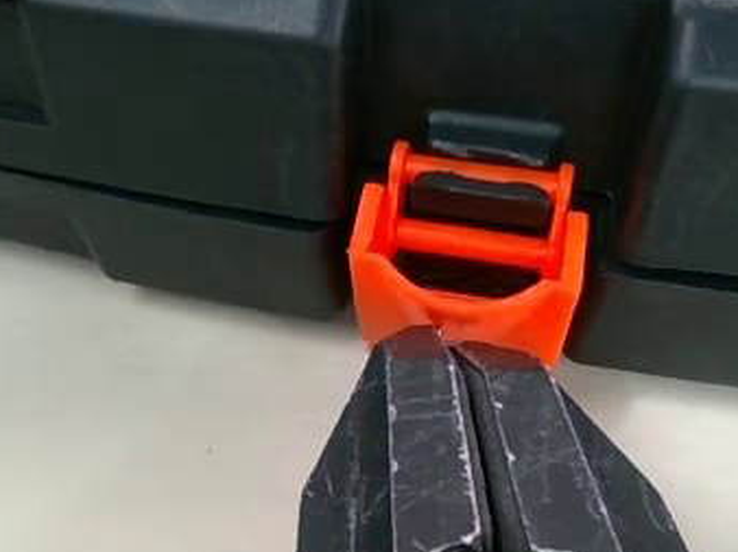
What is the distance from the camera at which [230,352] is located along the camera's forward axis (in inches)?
5.48

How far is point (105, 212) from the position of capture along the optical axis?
12.3cm

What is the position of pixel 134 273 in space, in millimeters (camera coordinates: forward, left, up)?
(136, 36, 0)

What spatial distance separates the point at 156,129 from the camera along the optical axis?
110 mm

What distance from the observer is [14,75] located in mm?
112

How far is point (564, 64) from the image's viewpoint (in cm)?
10.3

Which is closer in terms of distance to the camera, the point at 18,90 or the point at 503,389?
the point at 503,389

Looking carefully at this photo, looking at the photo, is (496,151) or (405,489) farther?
(496,151)

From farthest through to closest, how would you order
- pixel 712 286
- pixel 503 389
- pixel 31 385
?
pixel 31 385, pixel 712 286, pixel 503 389

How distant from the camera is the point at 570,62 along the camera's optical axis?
102 millimetres

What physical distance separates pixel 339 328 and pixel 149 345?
0.102 ft

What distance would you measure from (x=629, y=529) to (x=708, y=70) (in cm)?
5.0

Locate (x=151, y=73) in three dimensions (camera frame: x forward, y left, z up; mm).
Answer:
(104, 26, 24)

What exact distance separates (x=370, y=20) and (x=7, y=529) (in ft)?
0.275

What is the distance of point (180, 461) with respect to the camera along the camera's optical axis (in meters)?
0.127

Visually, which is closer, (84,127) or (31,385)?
(84,127)

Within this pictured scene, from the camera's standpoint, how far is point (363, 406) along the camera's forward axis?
3.28 inches

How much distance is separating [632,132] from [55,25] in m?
0.069

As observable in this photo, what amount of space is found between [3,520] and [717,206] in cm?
10.3

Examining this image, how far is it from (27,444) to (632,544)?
95 millimetres

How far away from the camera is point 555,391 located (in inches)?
3.40

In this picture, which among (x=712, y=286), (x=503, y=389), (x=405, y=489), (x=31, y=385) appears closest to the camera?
(x=405, y=489)

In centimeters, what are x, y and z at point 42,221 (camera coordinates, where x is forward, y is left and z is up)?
(13.6, 5.0, 0.8)
